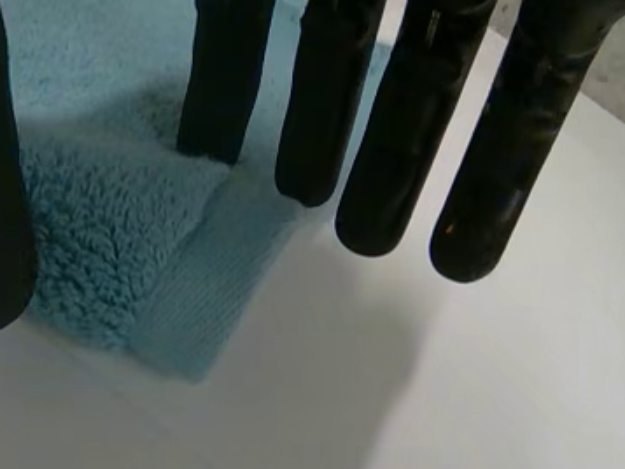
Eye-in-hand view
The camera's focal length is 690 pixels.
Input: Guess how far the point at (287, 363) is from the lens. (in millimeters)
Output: approximately 145 millimeters
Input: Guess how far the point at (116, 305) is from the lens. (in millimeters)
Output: approximately 128 millimeters
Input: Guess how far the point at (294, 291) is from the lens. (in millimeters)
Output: approximately 166 millimeters
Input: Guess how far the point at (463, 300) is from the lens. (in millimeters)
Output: approximately 208 millimeters
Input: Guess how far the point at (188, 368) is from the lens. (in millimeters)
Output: approximately 128 millimeters
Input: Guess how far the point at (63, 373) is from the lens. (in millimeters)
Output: approximately 113 millimeters
